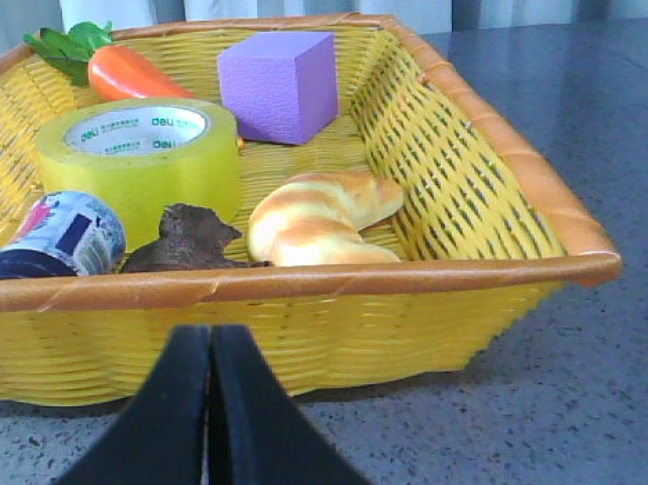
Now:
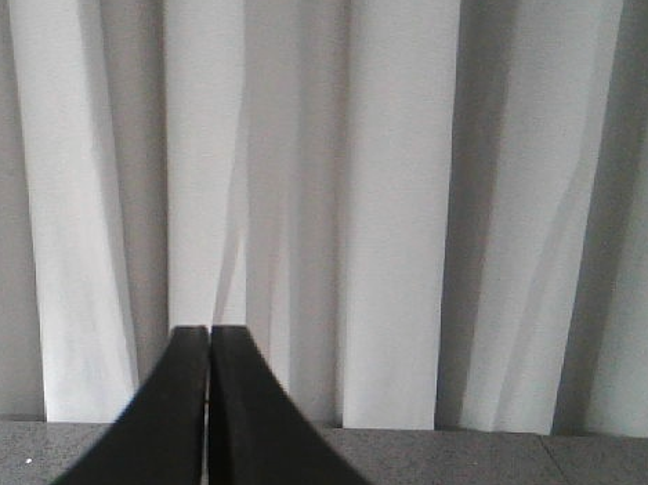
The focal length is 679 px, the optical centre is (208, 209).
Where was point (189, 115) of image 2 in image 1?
out of view
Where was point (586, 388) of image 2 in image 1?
out of view
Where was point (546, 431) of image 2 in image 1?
[568, 20]
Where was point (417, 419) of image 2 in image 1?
[435, 19]
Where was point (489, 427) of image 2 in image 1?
[508, 21]
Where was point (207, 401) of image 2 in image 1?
on the gripper
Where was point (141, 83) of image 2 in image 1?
out of view
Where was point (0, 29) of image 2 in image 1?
out of view
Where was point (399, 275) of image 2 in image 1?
out of view
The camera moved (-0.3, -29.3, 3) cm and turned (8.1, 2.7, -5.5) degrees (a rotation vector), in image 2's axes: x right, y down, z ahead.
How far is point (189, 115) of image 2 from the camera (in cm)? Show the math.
Match in image 1: out of view, so can't triangulate
Estimated depth ≈ 60.5 cm
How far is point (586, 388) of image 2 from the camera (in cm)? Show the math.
Match in image 1: out of view, so can't triangulate
Estimated depth ≈ 73.4 cm
